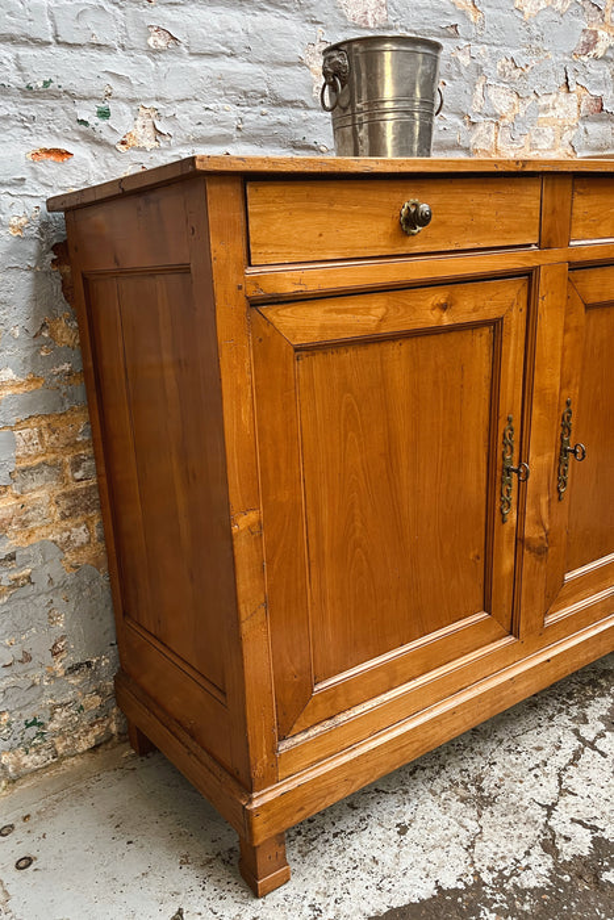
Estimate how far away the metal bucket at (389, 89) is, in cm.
151.7
